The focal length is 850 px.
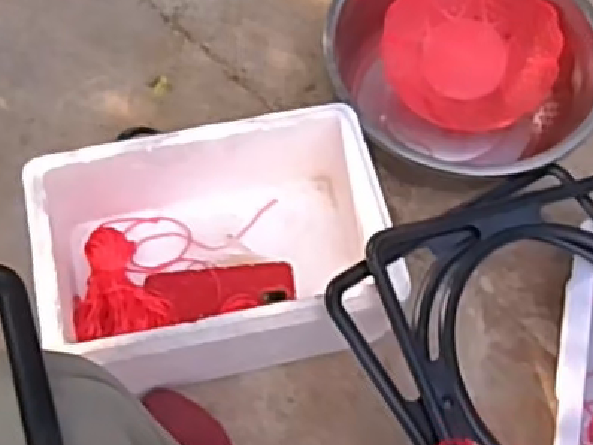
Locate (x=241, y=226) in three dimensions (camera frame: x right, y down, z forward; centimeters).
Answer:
(-6.2, 0.4, 95.7)

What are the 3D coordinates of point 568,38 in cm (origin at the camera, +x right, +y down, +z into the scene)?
(31.8, -21.6, 99.8)

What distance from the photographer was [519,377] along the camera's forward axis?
93.0cm

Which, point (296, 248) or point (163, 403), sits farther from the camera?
point (296, 248)

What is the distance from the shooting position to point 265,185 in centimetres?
96.9

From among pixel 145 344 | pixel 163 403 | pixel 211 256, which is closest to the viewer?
pixel 145 344

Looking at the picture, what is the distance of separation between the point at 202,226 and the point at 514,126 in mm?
407

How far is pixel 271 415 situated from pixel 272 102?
15.15 inches

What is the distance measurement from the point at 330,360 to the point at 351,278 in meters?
0.171

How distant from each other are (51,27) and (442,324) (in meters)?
0.626

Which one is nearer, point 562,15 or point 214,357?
point 214,357

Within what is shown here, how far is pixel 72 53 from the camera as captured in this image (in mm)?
1052

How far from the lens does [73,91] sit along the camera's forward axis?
1035 mm

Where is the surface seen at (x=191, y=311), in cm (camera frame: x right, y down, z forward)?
(-10.9, 9.3, 89.4)

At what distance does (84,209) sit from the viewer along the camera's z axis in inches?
33.84

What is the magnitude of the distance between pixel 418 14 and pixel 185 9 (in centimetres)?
30.2

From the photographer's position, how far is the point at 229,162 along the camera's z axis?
2.905 feet

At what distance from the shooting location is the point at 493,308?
96.2 cm

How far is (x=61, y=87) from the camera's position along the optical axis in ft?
3.397

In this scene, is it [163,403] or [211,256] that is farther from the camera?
[211,256]

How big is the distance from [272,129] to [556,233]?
307 millimetres

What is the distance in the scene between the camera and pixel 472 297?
3.152ft

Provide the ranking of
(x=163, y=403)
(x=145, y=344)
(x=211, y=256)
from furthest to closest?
(x=211, y=256) > (x=163, y=403) > (x=145, y=344)
